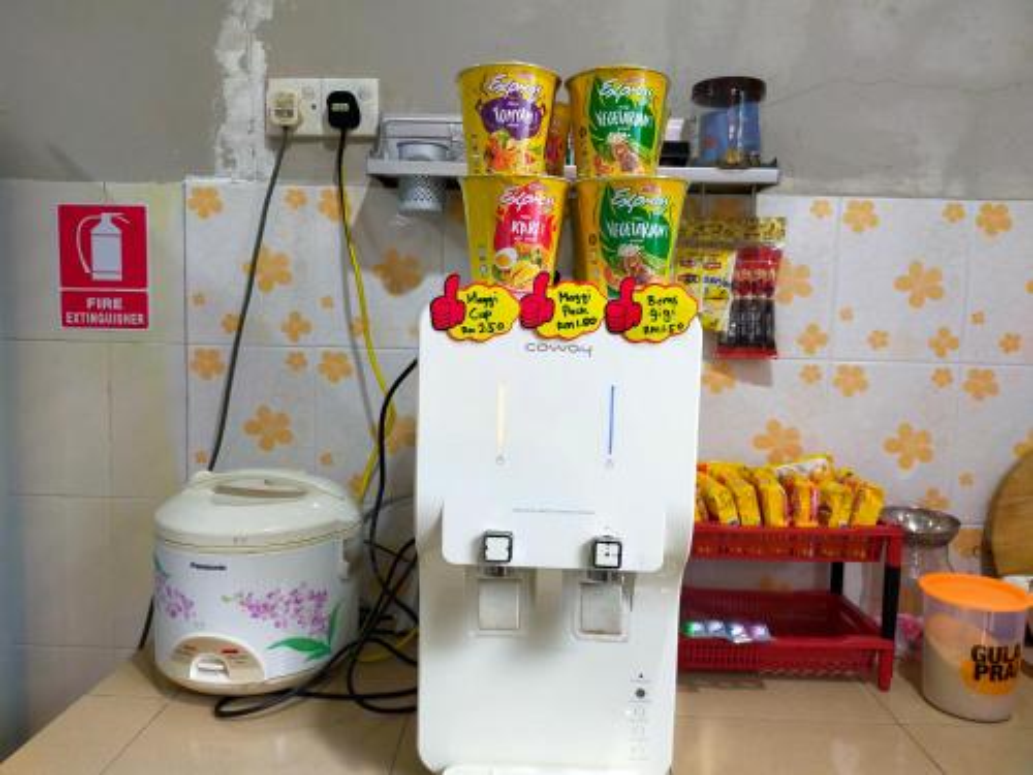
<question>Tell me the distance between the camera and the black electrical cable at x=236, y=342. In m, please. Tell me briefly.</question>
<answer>About 1.51 metres from the camera.</answer>
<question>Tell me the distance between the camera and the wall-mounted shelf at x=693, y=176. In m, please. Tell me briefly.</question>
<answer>About 1.38 metres from the camera.</answer>
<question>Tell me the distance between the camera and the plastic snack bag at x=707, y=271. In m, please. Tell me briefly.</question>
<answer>About 1.48 metres from the camera.</answer>
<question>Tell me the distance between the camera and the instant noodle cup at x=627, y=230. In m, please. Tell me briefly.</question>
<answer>About 1.15 metres from the camera.</answer>
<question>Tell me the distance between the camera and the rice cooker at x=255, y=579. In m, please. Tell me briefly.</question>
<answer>About 1.25 metres from the camera.</answer>
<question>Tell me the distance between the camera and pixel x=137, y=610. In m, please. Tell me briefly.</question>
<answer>About 1.56 metres from the camera.</answer>
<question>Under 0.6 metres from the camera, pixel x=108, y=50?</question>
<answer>No.</answer>
